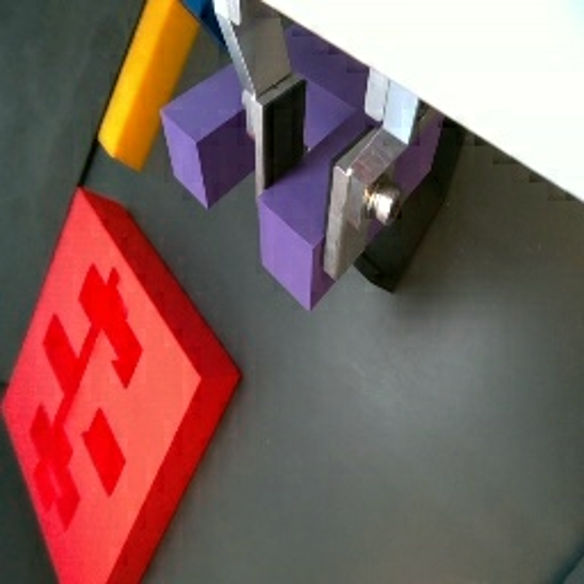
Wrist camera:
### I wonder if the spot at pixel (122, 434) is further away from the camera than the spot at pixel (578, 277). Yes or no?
Yes

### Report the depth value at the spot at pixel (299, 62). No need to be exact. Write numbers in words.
Twenty centimetres

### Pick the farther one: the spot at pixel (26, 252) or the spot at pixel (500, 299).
The spot at pixel (26, 252)

